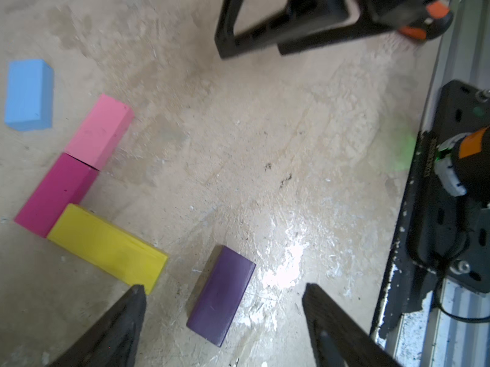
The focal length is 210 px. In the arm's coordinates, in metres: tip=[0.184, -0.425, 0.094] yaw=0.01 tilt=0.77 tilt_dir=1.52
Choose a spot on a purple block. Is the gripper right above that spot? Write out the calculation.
Purple block: pixel (220, 299)
Spot straight below the gripper: (222, 277)
Offset right in the image ~ -0.002 m
Offset up in the image ~ -0.015 m
Image right, in the arm's axes = (cos(yaw), sin(yaw)) = (cos(0.01), sin(0.01)) = (1.000, 0.010)
Image up, in the arm's axes = (-sin(yaw), cos(yaw)) = (-0.010, 1.000)
Move = offset right * image right + offset up * image up = -0.002 * (1.000, 0.010) + (-0.015) * (-0.010, 1.000) = (-0.002, -0.015) m
Goal = tip + move = (0.184, -0.425) + (-0.002, -0.015) = (0.182, -0.440) m
Distance to move = sqrt((-0.002)**2 + (-0.015)**2) = 0.015 m
Lined up (within 0.02 m)? 0.015 < 0.02, so yes
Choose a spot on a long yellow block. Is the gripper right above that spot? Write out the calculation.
Long yellow block: pixel (107, 244)
Spot straight below the gripper: (222, 277)
Offset right in the image ~ -0.089 m
Offset up in the image ~ 0.023 m
Image right, in the arm's axes = (cos(yaw), sin(yaw)) = (cos(0.01), sin(0.01)) = (1.000, 0.010)
Image up, in the arm's axes = (-sin(yaw), cos(yaw)) = (-0.010, 1.000)
Move = offset right * image right + offset up * image up = -0.089 * (1.000, 0.010) + 0.023 * (-0.010, 1.000) = (-0.089, 0.022) m
Goal = tip + move = (0.184, -0.425) + (-0.089, 0.022) = (0.095, -0.403) m
Distance to move = sqrt((-0.089)**2 + 0.022**2) = 0.092 m
Lined up (within 0.02 m)? 0.092 >= 0.02, so no
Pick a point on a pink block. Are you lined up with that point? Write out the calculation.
Pink block: pixel (100, 131)
Spot straight below the gripper: (222, 277)
Offset right in the image ~ -0.108 m
Offset up in the image ~ 0.111 m
Image right, in the arm's axes = (cos(yaw), sin(yaw)) = (cos(0.01), sin(0.01)) = (1.000, 0.010)
Image up, in the arm's axes = (-sin(yaw), cos(yaw)) = (-0.010, 1.000)
Move = offset right * image right + offset up * image up = -0.108 * (1.000, 0.010) + 0.111 * (-0.010, 1.000) = (-0.109, 0.110) m
Goal = tip + move = (0.184, -0.425) + (-0.109, 0.110) = (0.075, -0.315) m
Distance to move = sqrt((-0.109)**2 + 0.110**2) = 0.155 m
Lined up (within 0.02 m)? 0.155 >= 0.02, so no
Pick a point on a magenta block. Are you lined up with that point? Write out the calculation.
Magenta block: pixel (57, 194)
Spot straight below the gripper: (222, 277)
Offset right in the image ~ -0.132 m
Offset up in the image ~ 0.059 m
Image right, in the arm's axes = (cos(yaw), sin(yaw)) = (cos(0.01), sin(0.01)) = (1.000, 0.010)
Image up, in the arm's axes = (-sin(yaw), cos(yaw)) = (-0.010, 1.000)
Move = offset right * image right + offset up * image up = -0.132 * (1.000, 0.010) + 0.059 * (-0.010, 1.000) = (-0.133, 0.058) m
Goal = tip + move = (0.184, -0.425) + (-0.133, 0.058) = (0.051, -0.367) m
Distance to move = sqrt((-0.133)**2 + 0.058**2) = 0.145 m
Lined up (within 0.02 m)? 0.145 >= 0.02, so no
